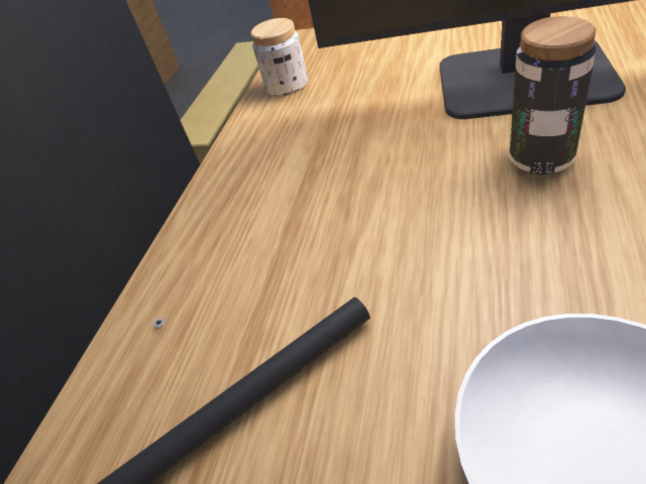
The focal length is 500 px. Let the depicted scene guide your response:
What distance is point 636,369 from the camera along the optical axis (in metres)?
0.368

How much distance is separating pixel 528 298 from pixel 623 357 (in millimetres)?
92

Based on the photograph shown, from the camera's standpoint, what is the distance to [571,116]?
501mm

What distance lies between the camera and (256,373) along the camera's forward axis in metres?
0.419

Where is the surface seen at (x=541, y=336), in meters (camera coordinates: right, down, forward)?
(0.168, 0.072, 0.386)

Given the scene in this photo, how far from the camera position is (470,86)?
0.696 m

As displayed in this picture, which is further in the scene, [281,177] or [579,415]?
[281,177]

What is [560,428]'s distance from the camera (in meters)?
0.362

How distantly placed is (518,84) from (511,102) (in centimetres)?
15.3

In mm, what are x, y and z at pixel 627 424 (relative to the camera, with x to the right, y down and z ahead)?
(215, 129, 355)

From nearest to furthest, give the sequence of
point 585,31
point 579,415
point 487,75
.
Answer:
point 579,415 < point 585,31 < point 487,75

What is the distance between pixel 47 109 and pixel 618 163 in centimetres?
85.9

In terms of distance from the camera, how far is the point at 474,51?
0.761 metres

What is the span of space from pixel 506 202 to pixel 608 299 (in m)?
0.149

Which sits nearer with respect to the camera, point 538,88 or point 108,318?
point 538,88

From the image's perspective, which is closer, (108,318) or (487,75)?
(108,318)

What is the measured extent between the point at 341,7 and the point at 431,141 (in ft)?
0.686

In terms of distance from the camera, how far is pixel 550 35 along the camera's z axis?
469mm

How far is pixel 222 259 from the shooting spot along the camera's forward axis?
0.563 m

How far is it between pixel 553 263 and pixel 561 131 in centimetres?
14.2

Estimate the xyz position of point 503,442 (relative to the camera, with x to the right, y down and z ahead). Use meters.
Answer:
(0.128, 0.143, 0.358)

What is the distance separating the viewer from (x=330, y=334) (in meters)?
0.437

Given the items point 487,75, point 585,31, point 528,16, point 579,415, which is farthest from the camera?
point 487,75
